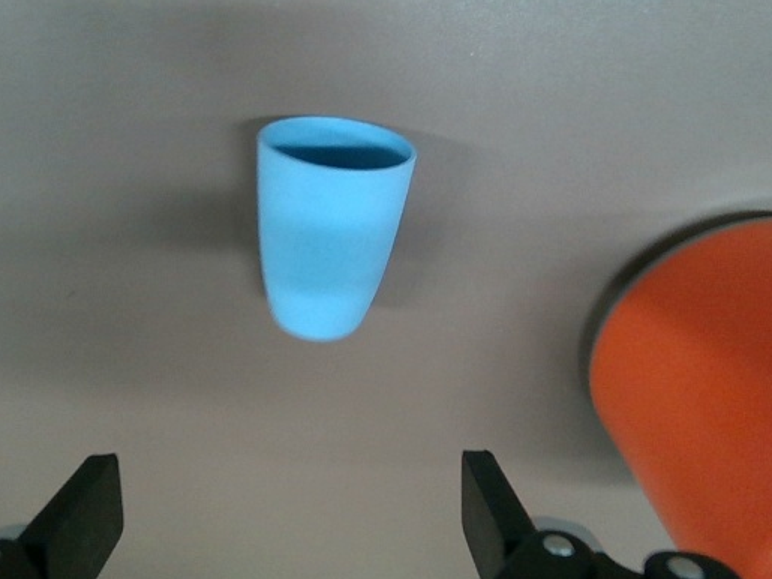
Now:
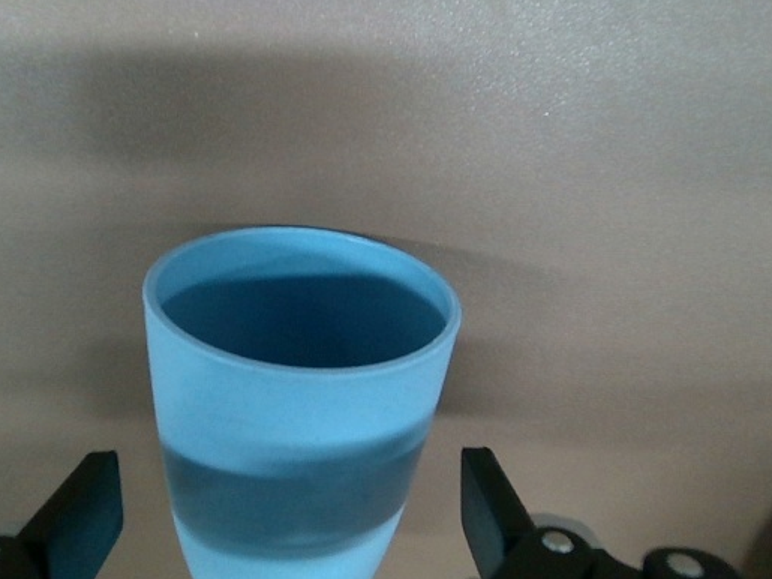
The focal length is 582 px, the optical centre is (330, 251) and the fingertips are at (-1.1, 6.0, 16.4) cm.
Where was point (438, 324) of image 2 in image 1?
[403, 159]
